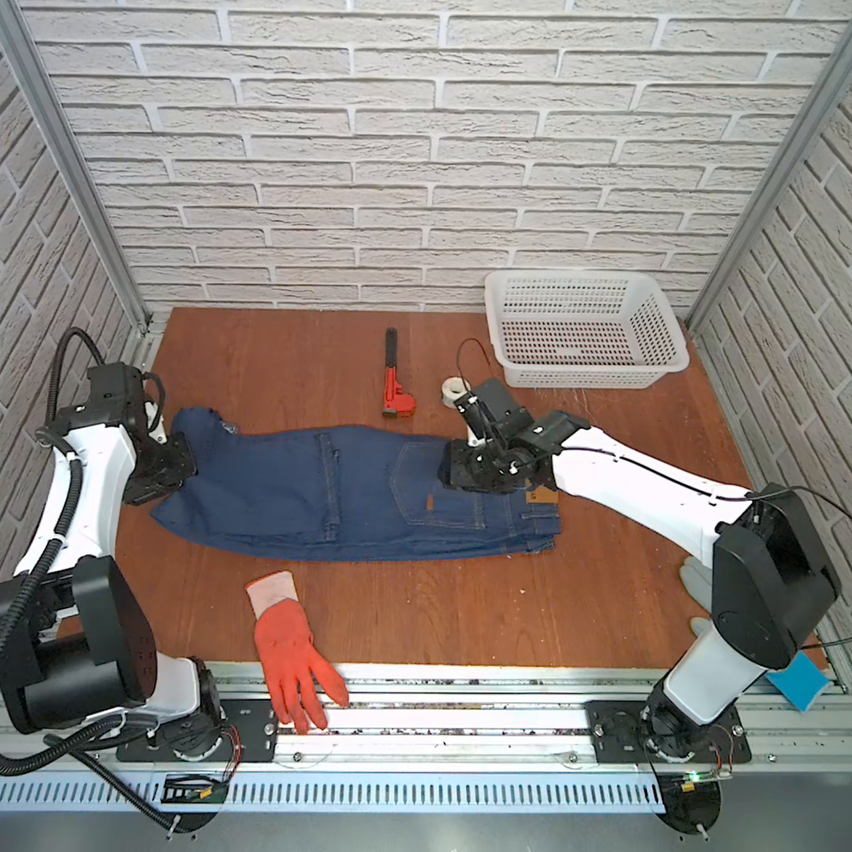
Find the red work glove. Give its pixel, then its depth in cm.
(296, 673), 78.3 cm
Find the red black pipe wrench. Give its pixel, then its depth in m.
(397, 402), 1.091 m
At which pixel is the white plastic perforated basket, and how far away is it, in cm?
(612, 329), 124.0 cm
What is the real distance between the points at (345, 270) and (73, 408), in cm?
68.3
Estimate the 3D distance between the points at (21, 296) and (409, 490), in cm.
67.3
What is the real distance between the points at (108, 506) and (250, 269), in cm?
75.7
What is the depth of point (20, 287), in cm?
86.4
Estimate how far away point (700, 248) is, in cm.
115.4
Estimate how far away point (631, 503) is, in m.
0.566
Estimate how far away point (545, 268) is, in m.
1.191
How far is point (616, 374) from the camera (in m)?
1.072
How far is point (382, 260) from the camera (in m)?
1.174
